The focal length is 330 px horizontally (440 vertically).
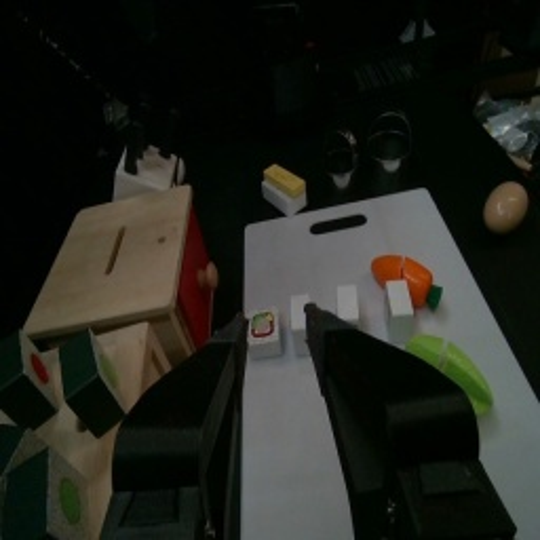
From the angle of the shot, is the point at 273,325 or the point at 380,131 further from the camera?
the point at 380,131

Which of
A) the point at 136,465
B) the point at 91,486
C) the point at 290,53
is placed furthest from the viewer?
the point at 290,53

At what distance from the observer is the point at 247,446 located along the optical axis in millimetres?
334

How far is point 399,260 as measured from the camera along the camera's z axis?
395mm

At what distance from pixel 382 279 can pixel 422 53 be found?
0.608 m

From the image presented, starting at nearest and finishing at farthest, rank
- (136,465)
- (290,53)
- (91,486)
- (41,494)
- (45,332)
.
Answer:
1. (136,465)
2. (41,494)
3. (91,486)
4. (45,332)
5. (290,53)

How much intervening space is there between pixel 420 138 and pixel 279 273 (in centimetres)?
34.0

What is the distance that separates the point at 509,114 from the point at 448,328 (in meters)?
0.792

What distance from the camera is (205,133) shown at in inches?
29.21

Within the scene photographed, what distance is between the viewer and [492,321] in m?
0.364

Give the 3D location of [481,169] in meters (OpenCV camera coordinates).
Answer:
(0.333, -0.122, 0.517)

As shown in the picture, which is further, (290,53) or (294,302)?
(290,53)

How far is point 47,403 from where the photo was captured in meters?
0.220

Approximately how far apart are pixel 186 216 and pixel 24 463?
24.8cm

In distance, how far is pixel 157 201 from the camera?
0.408 meters

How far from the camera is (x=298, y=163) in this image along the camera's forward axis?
2.013 ft

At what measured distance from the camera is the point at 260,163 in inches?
25.02

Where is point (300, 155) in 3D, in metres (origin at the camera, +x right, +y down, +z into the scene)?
(0.056, -0.167, 0.627)

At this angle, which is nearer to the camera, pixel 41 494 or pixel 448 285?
pixel 41 494

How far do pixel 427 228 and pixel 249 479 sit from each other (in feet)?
1.119

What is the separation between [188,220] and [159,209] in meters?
0.040

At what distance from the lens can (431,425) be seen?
2.80 inches

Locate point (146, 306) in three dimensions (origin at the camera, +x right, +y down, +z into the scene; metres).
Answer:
(-0.115, 0.024, 0.306)
